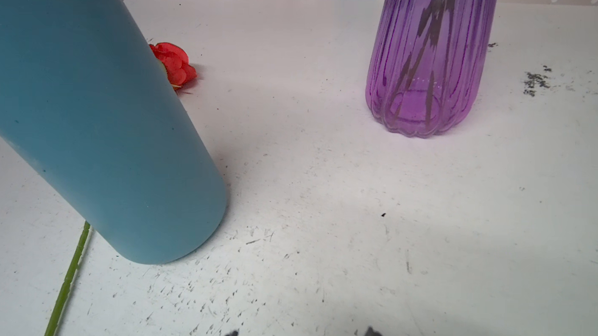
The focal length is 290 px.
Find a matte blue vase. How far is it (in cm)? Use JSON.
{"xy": [13, 15], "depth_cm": 10.9}
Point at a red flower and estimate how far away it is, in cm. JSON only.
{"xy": [169, 54], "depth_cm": 36.7}
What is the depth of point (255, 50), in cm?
44.9
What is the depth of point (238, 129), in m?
0.329
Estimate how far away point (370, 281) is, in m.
0.204
